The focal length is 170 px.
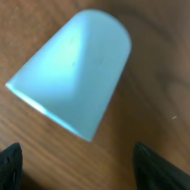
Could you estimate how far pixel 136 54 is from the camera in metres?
0.21

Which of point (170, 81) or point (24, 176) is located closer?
point (24, 176)

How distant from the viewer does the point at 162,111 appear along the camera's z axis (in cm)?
24.4

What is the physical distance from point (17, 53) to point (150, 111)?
17.6 cm

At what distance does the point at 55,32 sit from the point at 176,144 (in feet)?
0.75

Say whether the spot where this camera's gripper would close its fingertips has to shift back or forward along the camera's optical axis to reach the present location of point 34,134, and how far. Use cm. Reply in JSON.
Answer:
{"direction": "forward", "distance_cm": 7.3}

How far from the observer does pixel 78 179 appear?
197 millimetres

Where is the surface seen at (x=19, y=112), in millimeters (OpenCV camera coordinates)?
(-73, 17, 158)

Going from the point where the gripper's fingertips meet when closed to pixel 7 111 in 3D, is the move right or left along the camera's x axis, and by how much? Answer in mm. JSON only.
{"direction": "left", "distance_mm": 70}

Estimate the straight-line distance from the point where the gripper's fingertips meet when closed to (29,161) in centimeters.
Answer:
9.8

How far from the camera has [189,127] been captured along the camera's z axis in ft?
0.90

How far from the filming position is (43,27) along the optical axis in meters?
0.16

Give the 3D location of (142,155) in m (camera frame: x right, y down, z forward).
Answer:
(0.022, 0.029, 0.084)

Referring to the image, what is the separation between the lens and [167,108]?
0.25 m

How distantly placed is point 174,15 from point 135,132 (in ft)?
0.52

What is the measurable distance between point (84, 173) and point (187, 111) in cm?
17.4

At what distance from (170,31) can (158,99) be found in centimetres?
9.0

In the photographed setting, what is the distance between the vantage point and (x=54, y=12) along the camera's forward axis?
0.530ft

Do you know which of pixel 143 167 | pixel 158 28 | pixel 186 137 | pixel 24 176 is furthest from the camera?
pixel 186 137

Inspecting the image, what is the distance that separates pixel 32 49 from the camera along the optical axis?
0.512 feet

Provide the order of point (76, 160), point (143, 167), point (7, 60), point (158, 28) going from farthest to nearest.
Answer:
point (158, 28), point (76, 160), point (7, 60), point (143, 167)

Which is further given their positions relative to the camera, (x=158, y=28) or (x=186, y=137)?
(x=186, y=137)

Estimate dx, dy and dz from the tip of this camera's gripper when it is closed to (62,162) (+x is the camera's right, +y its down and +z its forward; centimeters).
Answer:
(-2.4, 3.9, 9.1)

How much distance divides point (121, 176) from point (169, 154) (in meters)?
0.08

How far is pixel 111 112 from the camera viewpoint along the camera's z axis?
20.6cm

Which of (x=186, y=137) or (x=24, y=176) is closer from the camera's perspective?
(x=24, y=176)

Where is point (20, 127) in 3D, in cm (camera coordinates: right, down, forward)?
(-7.3, 3.2, 16.0)
